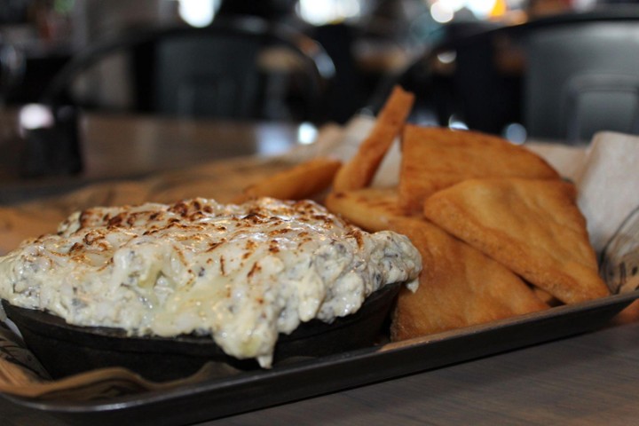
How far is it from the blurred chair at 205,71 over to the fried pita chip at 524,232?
98.0 cm
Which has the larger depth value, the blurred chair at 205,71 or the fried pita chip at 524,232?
The blurred chair
